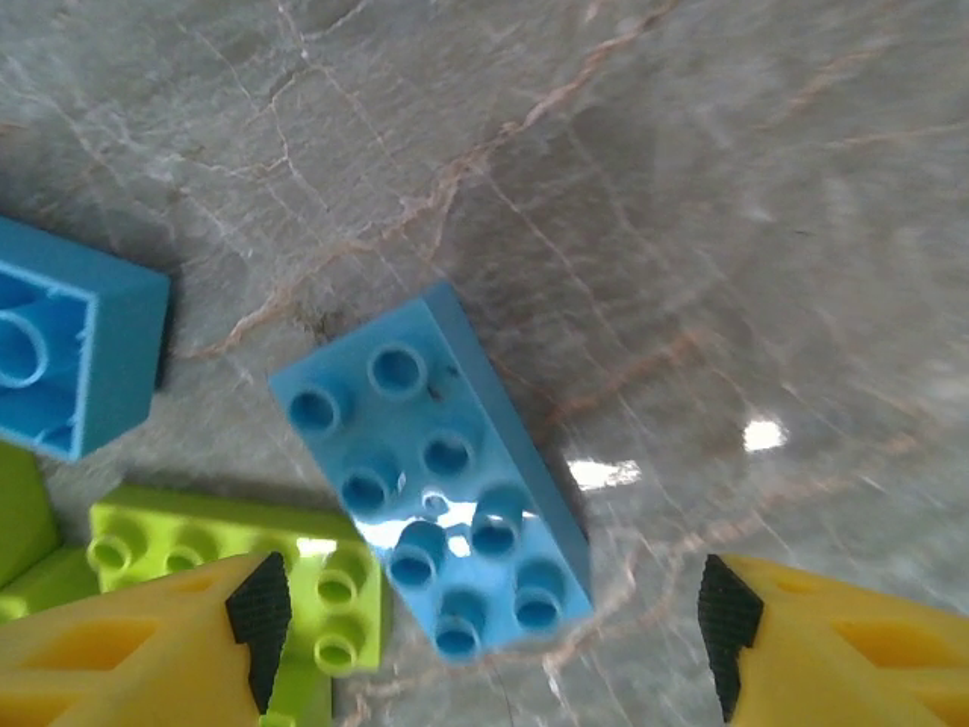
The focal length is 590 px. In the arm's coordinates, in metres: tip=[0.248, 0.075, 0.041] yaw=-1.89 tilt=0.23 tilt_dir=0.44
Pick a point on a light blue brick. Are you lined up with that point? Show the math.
Light blue brick: at (430, 485)
Going straight down, the gripper lands at: (499, 554)
Gap right in the image ≈ -0.012 m
Gap up in the image ≈ 0.011 m
Image right, in the arm's axes = (cos(yaw), sin(yaw)) = (cos(-1.89), sin(-1.89)) = (-0.314, -0.949)
Image up, in the arm's axes = (-sin(yaw), cos(yaw)) = (0.949, -0.314)
Move = gap right × image right + gap up × image up = -0.012 × (-0.314, -0.949) + 0.011 × (0.949, -0.314) = (0.014, 0.008) m
Target = tip + move = (0.248, 0.075) + (0.014, 0.008) = (0.262, 0.083) m
Length of the move = √(0.014² + 0.008²) = 0.016 m
Lined up (within 0.02 m)? 0.016 < 0.02, so yes
